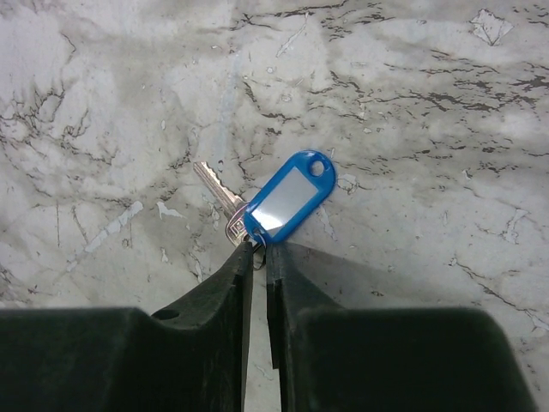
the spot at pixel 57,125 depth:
0.211 m
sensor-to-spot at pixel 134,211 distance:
0.191 m
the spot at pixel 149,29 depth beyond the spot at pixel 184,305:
0.088 m
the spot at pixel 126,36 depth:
0.175 m
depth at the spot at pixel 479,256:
0.118 m
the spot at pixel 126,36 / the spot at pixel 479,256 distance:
0.193 m
